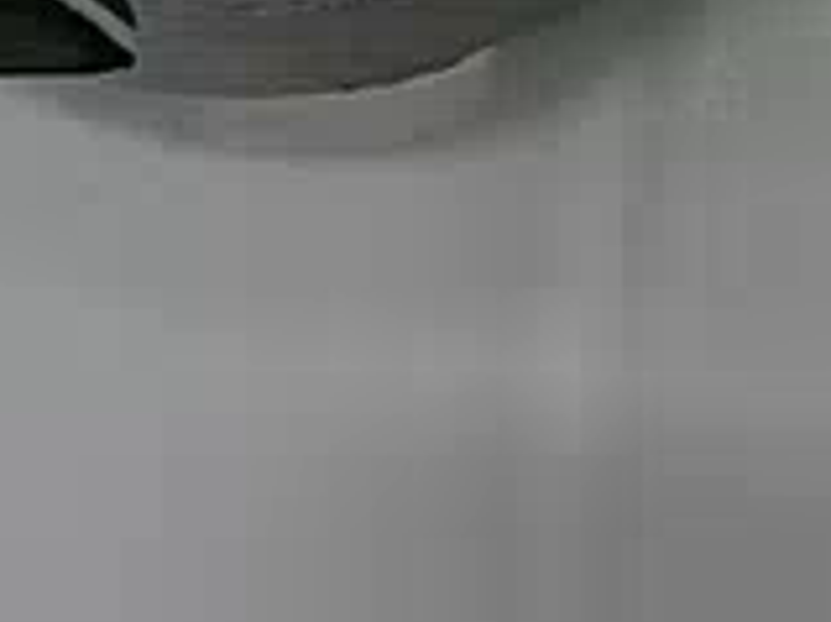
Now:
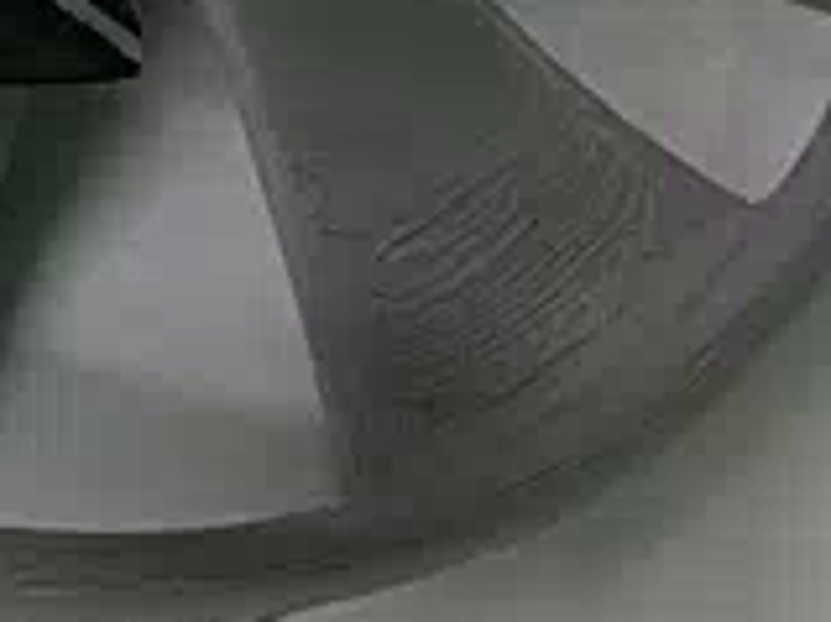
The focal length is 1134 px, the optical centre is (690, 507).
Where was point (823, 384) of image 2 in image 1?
out of view
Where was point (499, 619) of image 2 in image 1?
[593, 84]
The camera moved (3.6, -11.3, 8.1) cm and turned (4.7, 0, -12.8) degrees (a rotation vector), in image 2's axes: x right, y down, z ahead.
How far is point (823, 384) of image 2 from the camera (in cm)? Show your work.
In image 1: out of view, so can't triangulate
Depth ≈ 24.4 cm
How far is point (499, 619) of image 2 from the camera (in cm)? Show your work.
In image 1: (593, 84)
Lens distortion: small
Corrected for the turn = (593, 84) rotated by (-4.7, 0, 12.8) degrees = (679, 176)
Parallax in y = 176 - 619 = -443 px
Pixels from centre = 176 - 507 = -331 px
Depth = (focal length · move down - pixels from centre · move ahead) / parallax = (1134 · (-11.3) - (-331) · 8.1) / (-443) = (-12814.2 - (-2681.1)) / (-443) = -10133.1 / (-443) = 22.9 cm
